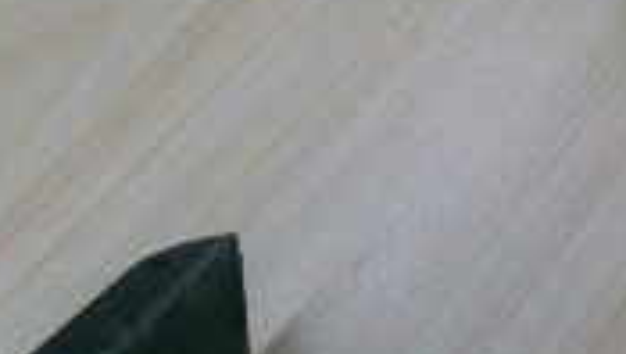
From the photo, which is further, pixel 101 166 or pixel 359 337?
pixel 101 166

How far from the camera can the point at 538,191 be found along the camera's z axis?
0.373 ft

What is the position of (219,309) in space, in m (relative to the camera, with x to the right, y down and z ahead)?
(-0.009, 0.014, 0.084)

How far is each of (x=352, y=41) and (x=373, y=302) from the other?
0.048 m

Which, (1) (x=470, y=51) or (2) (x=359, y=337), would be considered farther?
(1) (x=470, y=51)

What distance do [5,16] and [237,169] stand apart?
5.5cm

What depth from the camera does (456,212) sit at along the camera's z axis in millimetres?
114

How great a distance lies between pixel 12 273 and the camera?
12.3cm

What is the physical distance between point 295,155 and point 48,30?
0.171 feet

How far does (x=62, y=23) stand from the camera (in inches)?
5.85

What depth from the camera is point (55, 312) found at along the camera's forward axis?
4.66 inches

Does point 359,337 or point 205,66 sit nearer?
point 359,337

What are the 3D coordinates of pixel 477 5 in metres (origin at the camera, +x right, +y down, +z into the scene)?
(0.029, -0.030, 0.135)

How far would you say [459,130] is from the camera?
122 millimetres

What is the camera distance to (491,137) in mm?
120

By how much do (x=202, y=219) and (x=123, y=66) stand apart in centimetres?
3.4

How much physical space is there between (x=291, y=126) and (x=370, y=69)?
16 millimetres

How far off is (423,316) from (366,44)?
0.165 feet

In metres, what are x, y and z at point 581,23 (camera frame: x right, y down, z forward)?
(0.046, -0.027, 0.129)

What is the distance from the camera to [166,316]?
0.074m

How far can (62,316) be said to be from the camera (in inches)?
4.64
